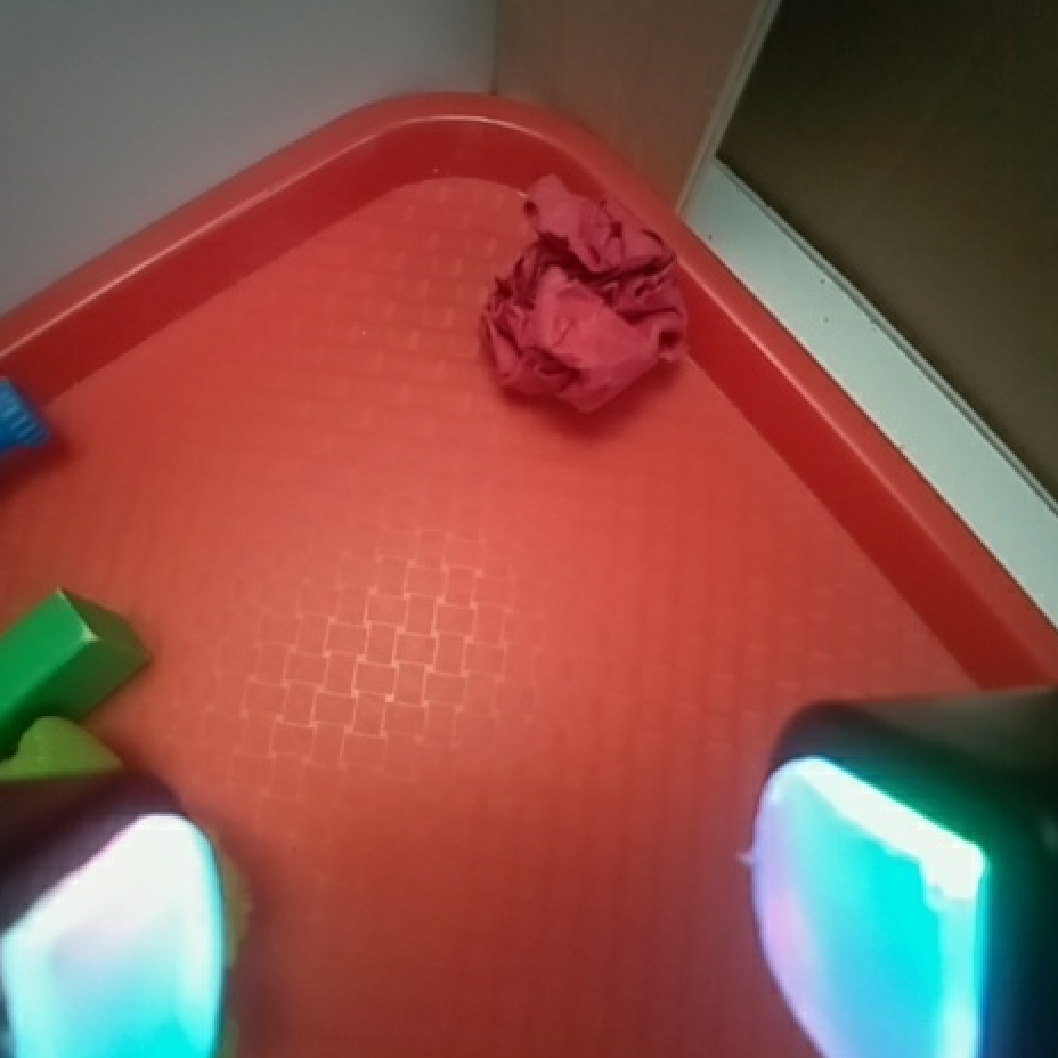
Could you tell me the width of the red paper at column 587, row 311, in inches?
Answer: 1.9 inches
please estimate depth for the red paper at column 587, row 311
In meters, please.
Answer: 0.171 meters
